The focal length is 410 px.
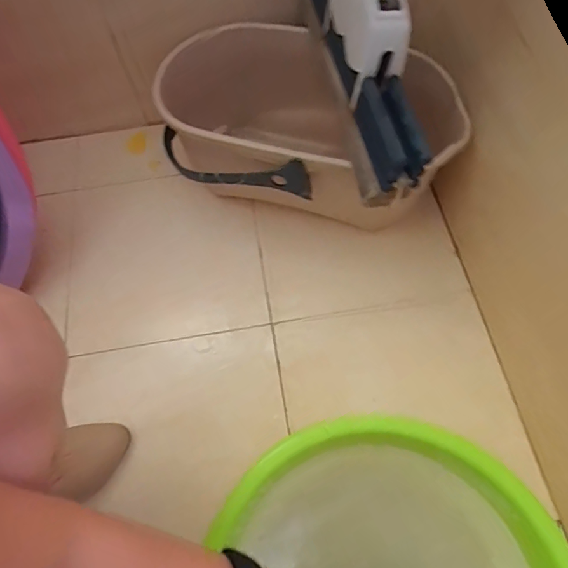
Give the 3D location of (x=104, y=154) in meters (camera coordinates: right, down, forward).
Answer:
(-0.337, -0.244, 0.773)

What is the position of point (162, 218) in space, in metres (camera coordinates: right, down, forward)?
(-0.204, -0.110, 0.693)

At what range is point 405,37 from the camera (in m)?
0.429

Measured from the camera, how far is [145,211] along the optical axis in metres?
0.704

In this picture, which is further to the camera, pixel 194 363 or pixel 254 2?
pixel 254 2

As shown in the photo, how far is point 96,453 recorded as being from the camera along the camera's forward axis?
0.521 m

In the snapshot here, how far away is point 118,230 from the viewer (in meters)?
0.691

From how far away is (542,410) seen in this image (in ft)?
1.701

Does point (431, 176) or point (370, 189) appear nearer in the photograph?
point (370, 189)

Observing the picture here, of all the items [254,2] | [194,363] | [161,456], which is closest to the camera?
[161,456]

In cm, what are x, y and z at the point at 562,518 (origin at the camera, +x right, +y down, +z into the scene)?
(32.8, 27.6, 48.5)

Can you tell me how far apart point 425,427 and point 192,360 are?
32.3cm

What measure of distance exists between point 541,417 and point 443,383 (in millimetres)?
119

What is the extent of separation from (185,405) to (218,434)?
0.200ft

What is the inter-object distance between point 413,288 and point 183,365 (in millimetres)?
354

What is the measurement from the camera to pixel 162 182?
72.9 centimetres

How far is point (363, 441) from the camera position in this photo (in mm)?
438

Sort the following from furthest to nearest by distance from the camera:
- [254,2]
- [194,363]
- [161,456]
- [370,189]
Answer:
[254,2] → [194,363] → [161,456] → [370,189]

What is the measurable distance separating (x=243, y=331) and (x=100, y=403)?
21.5 centimetres

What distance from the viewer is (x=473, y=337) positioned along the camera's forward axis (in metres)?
0.579

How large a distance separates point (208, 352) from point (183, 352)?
0.119 feet

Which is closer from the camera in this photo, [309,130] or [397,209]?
[397,209]

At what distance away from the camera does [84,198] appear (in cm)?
72.9
